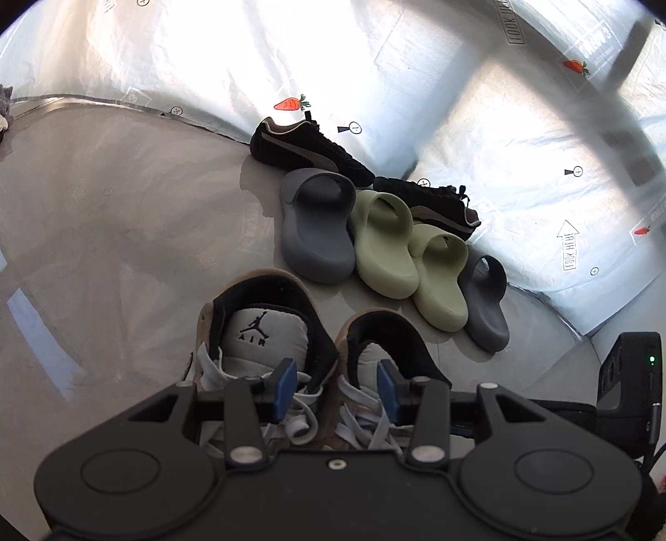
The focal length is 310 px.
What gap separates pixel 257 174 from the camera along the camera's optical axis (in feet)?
1.659

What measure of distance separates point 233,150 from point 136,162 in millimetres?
201

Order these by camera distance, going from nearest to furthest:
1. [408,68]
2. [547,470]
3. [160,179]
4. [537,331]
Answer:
[547,470] < [160,179] < [408,68] < [537,331]

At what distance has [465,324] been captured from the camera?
46.3cm

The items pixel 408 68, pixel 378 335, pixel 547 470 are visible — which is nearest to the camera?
pixel 547 470

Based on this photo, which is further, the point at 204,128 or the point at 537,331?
the point at 537,331

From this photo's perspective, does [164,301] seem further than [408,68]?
No

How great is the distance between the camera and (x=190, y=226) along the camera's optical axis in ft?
1.156

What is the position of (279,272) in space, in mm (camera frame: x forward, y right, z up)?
(246, -48, 12)

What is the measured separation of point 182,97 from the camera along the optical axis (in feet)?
1.716

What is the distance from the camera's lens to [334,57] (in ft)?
1.505

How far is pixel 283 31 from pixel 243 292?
53.6cm

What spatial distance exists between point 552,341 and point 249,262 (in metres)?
0.700

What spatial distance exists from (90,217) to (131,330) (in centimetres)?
17.8

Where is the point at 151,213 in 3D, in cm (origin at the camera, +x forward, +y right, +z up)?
(33.5, -23.8, 9.4)

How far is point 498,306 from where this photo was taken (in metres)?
0.515

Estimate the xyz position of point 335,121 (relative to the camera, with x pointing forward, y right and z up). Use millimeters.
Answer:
(563, -7, 333)

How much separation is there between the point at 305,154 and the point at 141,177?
0.286 metres

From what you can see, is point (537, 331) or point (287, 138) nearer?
point (287, 138)

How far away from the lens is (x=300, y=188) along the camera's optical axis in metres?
0.423

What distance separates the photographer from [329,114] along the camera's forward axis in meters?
0.554

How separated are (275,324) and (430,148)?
514 millimetres

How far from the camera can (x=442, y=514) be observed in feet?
0.135
